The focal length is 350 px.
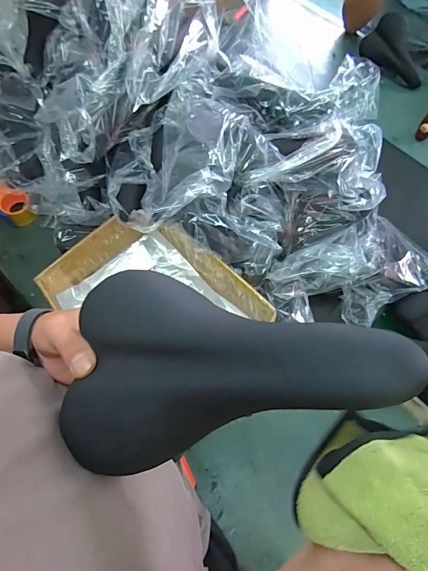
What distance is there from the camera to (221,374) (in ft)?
0.750

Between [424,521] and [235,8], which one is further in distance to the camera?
[235,8]

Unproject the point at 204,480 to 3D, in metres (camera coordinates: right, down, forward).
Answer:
(-0.018, 0.414, 0.744)

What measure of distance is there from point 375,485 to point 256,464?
65.0 cm

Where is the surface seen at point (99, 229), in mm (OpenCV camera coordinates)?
(-244, -119, 768)

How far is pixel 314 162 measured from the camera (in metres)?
0.752

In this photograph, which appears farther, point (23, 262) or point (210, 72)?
point (23, 262)

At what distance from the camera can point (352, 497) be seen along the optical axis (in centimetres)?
19.7

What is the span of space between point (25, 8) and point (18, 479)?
1051 mm

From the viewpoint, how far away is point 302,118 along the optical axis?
74.5 cm

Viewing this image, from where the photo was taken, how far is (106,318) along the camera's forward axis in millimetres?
296

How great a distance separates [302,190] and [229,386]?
65.7 cm

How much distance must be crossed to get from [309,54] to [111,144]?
133.6 centimetres

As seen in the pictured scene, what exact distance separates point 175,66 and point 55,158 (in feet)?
1.196

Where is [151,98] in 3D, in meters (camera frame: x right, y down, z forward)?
(-0.119, -0.359, 0.692)

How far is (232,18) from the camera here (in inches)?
27.57

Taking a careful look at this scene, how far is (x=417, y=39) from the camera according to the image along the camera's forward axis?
144.4 centimetres

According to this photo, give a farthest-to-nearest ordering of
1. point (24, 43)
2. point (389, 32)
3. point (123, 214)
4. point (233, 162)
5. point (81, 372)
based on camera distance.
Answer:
point (389, 32) > point (24, 43) > point (123, 214) > point (233, 162) > point (81, 372)

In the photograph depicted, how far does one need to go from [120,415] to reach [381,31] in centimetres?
161.1

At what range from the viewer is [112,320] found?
0.293 m

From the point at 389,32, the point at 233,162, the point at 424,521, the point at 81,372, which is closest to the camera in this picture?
the point at 424,521

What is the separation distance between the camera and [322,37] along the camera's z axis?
1572 mm
